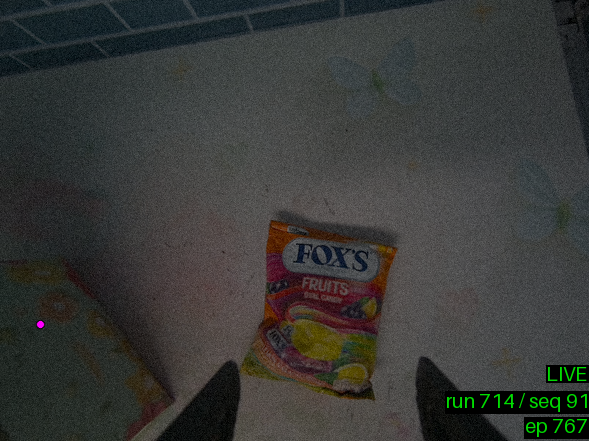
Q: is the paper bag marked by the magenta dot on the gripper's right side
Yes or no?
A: no
